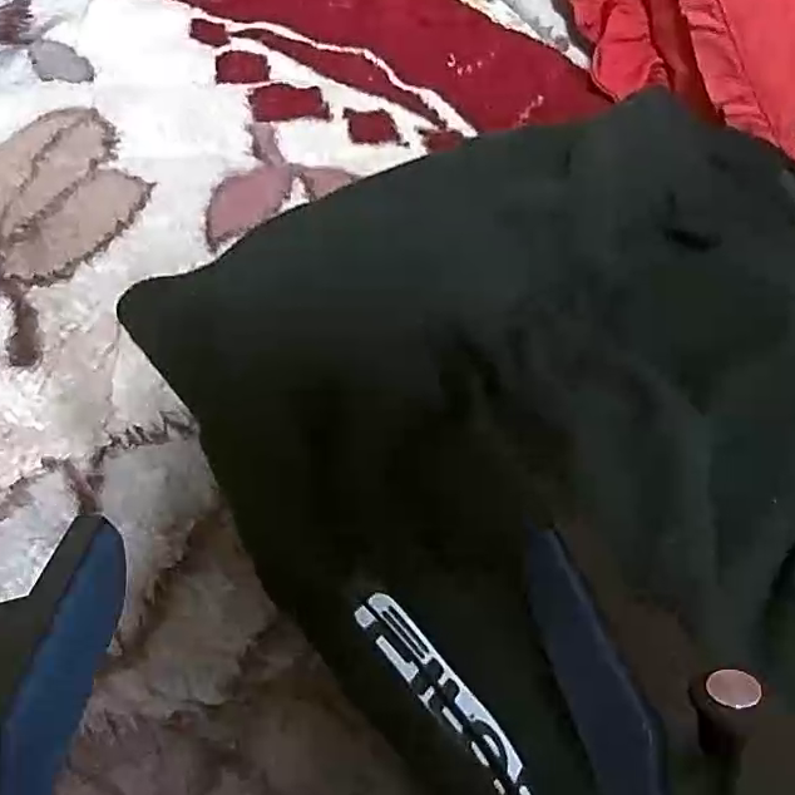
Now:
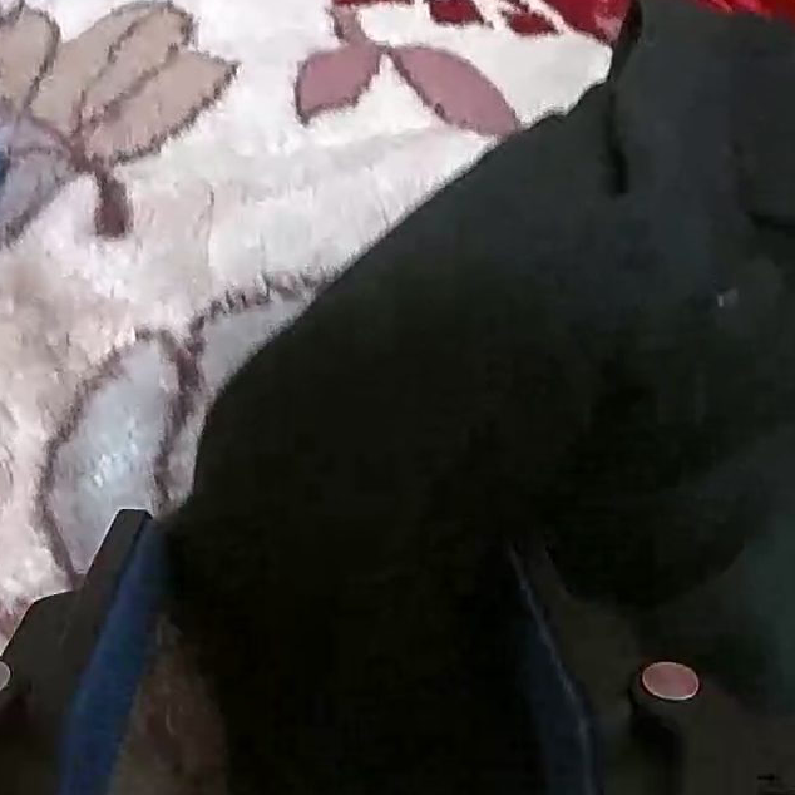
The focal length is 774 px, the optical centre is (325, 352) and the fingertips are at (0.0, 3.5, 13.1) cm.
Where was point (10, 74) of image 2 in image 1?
out of view
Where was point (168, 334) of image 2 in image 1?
[71, 465]
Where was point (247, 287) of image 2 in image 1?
[146, 424]
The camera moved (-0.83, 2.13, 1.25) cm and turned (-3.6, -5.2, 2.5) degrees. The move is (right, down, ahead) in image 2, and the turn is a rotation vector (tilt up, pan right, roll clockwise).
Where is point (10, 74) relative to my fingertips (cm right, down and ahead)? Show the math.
Same point in image 1: out of view, so can't triangulate
Estimated depth ≈ 21.8 cm
Right of the camera ≈ -9.9 cm
Down from the camera ≈ -8.7 cm
From the fingertips = (right, down, depth) - fingertips = (-9.9, -8.7, 21.8) - (0.0, 3.5, 13.1) = (-9.9, -12.2, 8.7) cm
Would closing now pinch that exact spot? no
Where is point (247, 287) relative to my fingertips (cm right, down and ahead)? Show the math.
Same point in image 1: (146, 424)
Lens distortion: small
Without the rotation = (146, 424) rotated by (3.6, 5.2, -2.5) degrees = (221, 380)
Parallax in y = 380 - 287 = 93 px
Pixels from centre = 380 - 352 = 28 px
Depth = (focal length * move down - pixels from centre * move ahead) / parallax = (774 * 2.13 - 28 * 1.25) / 93 = (1648.62 - 35) / 93 = 1613.62 / 93 = 17.4 cm
Right of the camera = (x - centre x) * depth / focal length = (247 - 325) * 17.4 / 774 = -1.8 cm
Down from the camera = (y - centre y) * depth / focal length = (287 - 352) * 17.4 / 774 = -1.5 cm
From the fingertips = (right, down, depth) - fingertips = (-1.8, -1.5, 17.4) - (0.0, 3.5, 13.1) = (-1.8, -5.0, 4.3) cm
Would closing now pinch that exact spot? no
